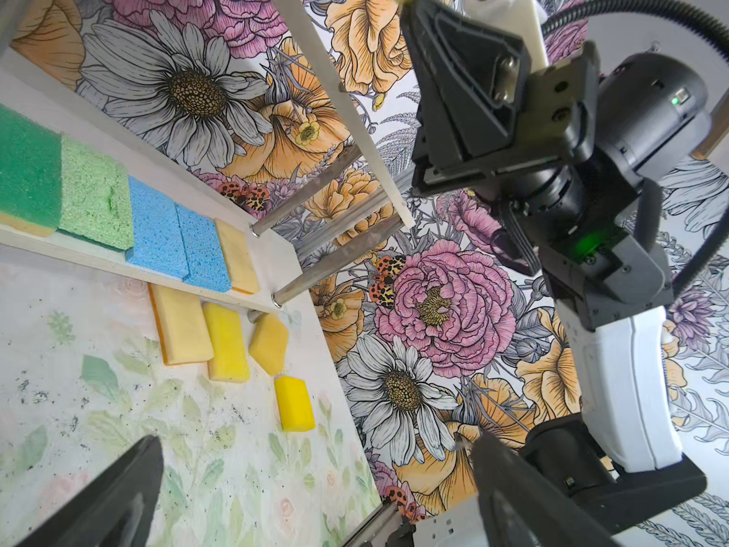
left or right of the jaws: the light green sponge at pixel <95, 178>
The light green sponge at pixel <95, 178> is positioned to the gripper's left.
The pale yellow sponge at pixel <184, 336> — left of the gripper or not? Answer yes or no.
yes
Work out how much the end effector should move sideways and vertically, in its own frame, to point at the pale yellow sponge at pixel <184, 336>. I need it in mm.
In the gripper frame, pointing the fingers straight at the pale yellow sponge at pixel <184, 336> calls for a shift of 179 millimetres to the left and 177 millimetres down.
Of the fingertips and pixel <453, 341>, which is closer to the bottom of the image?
The fingertips are nearer the bottom of the image than pixel <453, 341>.
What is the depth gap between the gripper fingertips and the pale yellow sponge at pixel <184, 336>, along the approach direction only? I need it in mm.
To be level with the pale yellow sponge at pixel <184, 336>, the gripper must still advance 292 millimetres.
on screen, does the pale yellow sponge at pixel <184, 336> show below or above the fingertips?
In the image, the pale yellow sponge at pixel <184, 336> is above the fingertips.
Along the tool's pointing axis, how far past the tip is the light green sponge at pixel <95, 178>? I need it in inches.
Along where the gripper points, the separation between its tips and the light green sponge at pixel <95, 178> is 11.6 inches.
